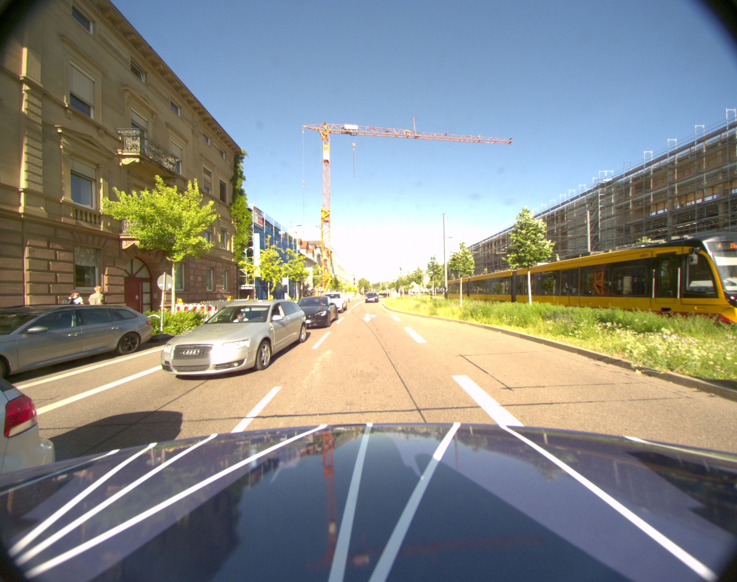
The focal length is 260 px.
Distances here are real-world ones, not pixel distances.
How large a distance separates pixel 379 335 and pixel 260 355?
17.0ft

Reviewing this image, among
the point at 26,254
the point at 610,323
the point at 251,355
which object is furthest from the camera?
the point at 26,254

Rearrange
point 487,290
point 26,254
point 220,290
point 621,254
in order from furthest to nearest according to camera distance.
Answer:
point 487,290 → point 220,290 → point 621,254 → point 26,254

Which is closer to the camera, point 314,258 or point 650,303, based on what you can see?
point 650,303

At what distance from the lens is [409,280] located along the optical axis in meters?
52.0

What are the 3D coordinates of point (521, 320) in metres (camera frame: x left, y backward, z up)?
(-5.41, -9.25, -0.95)

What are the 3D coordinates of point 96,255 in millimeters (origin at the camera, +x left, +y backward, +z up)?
(12323, -11677, 1707)

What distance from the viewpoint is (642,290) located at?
11.0 m

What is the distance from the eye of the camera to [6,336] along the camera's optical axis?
520 cm

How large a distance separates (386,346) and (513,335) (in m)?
4.15

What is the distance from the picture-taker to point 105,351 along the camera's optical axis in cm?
683

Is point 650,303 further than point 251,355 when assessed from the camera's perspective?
Yes

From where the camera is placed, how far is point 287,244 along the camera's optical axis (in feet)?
112

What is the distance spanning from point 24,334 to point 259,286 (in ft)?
65.9

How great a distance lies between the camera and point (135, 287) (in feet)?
46.6

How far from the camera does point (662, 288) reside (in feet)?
36.3

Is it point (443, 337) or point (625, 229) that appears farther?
point (625, 229)

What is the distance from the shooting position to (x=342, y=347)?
7.89 m

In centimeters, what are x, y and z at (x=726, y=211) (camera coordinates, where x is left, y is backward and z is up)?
(-4116, -2985, 952)

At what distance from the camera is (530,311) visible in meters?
11.4

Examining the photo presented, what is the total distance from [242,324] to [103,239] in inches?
416

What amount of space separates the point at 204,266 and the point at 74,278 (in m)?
8.56

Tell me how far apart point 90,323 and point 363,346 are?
7089 millimetres
